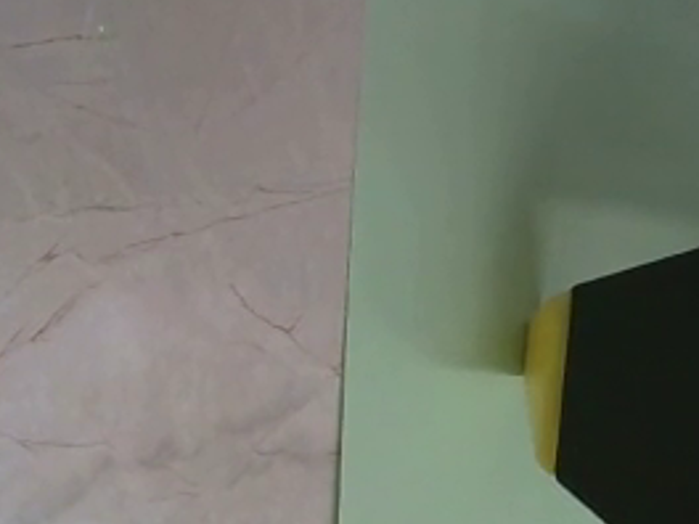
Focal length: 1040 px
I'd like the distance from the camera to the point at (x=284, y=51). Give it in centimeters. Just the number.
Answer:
17.5
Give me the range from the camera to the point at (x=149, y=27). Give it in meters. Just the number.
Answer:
0.157
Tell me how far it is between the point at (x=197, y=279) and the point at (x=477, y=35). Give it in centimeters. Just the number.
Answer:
7.7
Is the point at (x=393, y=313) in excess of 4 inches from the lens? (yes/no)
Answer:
yes
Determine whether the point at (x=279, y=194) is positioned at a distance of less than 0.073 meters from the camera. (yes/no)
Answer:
no
